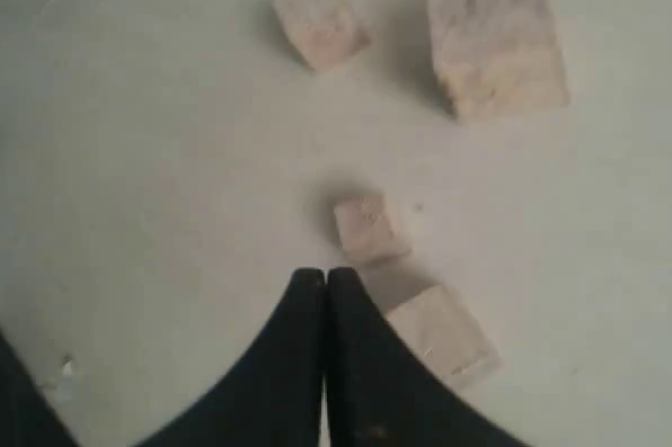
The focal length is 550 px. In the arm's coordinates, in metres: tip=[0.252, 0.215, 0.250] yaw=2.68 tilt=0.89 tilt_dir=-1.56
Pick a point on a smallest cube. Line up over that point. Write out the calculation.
Smallest cube: pixel (373, 235)
Going straight down, the gripper lands at: (531, 367)
Offset right in the picture ≈ -0.085 m
Offset up in the picture ≈ 0.082 m
Picture right, in the arm's axes = (cos(yaw), sin(yaw)) = (cos(2.68), sin(2.68)) = (-0.895, 0.445)
Picture up, in the arm's axes = (-sin(yaw), cos(yaw)) = (-0.445, -0.895)
Move = offset right * picture right + offset up * picture up = -0.085 * (-0.895, 0.445) + 0.082 * (-0.445, -0.895) = (0.040, -0.111) m
Goal = tip + move = (0.252, 0.215) + (0.040, -0.111) = (0.292, 0.104) m
Length of the move = sqrt(0.040^2 + (-0.111)^2) = 0.118 m
Lined up before moving (within 0.02 m)? 0.118 >= 0.02, so no
